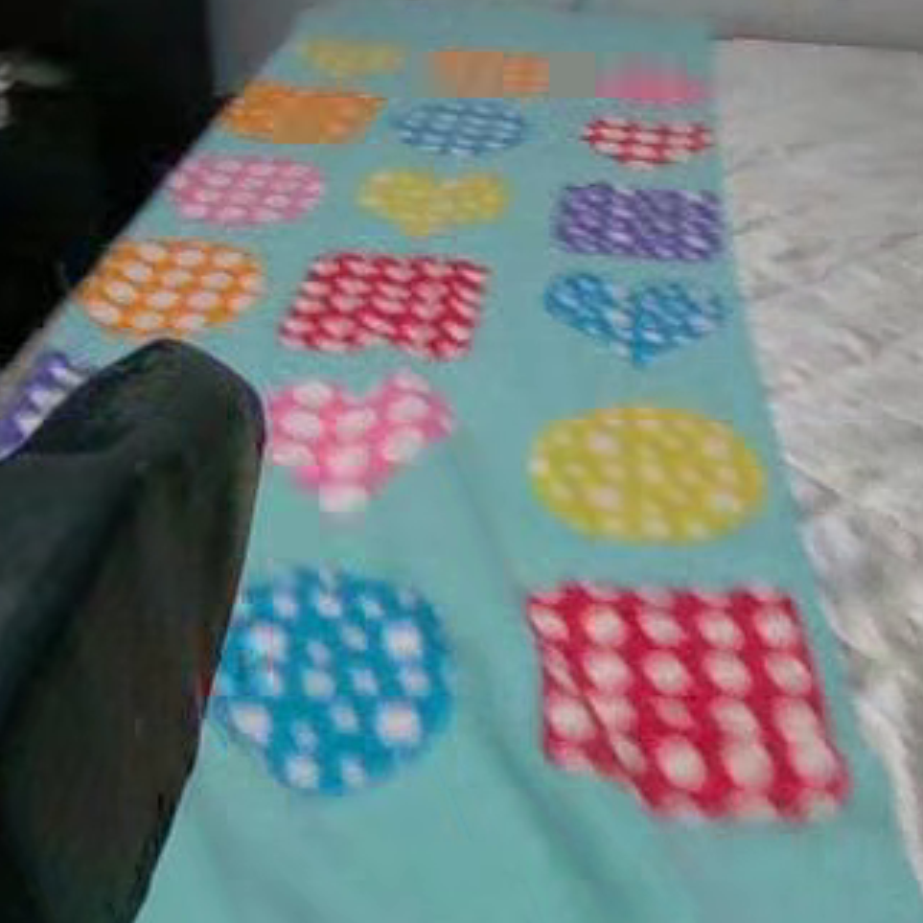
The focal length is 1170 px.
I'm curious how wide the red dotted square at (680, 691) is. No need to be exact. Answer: About 0.12 metres.
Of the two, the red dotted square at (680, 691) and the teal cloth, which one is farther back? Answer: The red dotted square.
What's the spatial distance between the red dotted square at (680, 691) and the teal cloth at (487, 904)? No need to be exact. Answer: About 0.13 metres.
